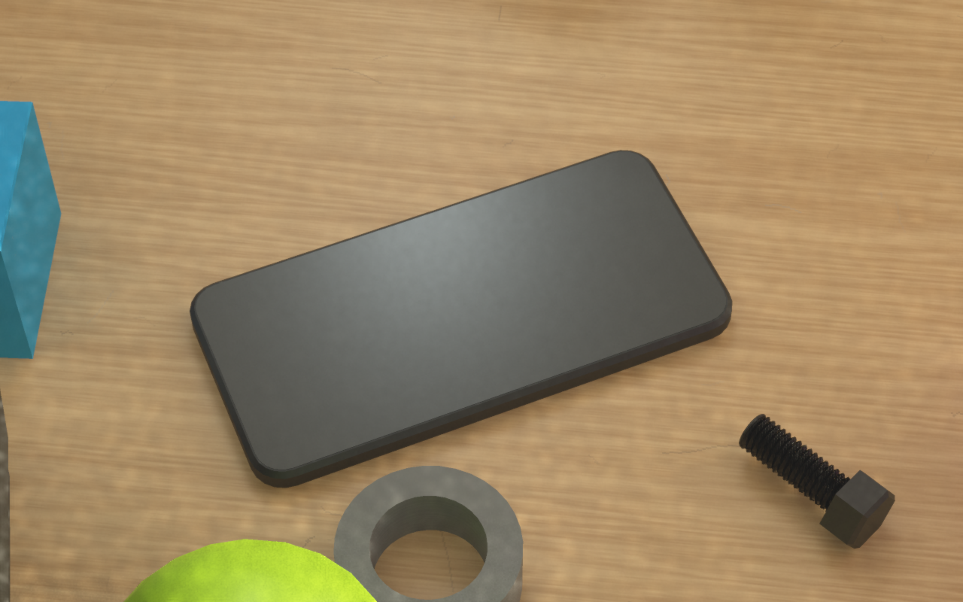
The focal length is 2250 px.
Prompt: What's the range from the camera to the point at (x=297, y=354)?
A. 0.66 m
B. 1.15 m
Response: A

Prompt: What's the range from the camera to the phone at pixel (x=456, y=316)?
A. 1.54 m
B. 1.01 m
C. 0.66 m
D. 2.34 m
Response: C

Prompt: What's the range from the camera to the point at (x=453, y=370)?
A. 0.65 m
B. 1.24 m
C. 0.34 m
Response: A

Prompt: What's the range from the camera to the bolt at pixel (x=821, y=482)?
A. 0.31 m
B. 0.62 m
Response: B

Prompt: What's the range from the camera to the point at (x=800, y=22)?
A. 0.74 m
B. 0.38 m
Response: A

